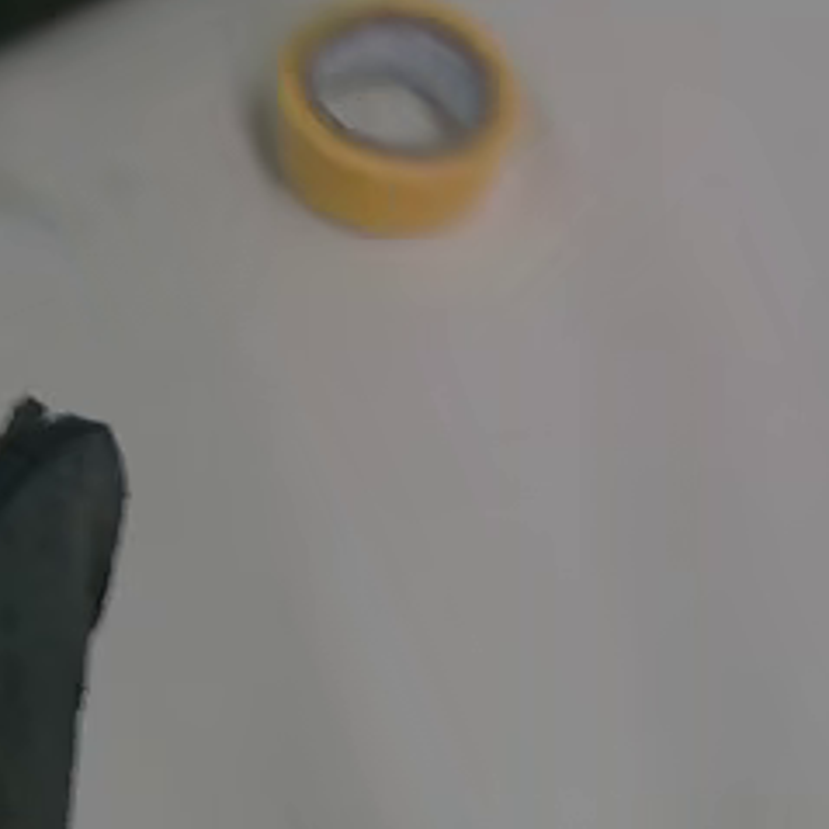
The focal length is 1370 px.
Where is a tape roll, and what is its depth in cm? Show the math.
Pixel: (397, 88)
Edge pixels: (279, 114), (518, 114)
Size in pixels = 518 - 279 = 239 px
True size: about 4.7 cm
Depth = focal length * true size / size in pixels = 1370 * 4.7 / 239 = 26.9 cm
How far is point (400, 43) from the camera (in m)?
0.28
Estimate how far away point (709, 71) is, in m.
0.32
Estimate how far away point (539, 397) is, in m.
0.26
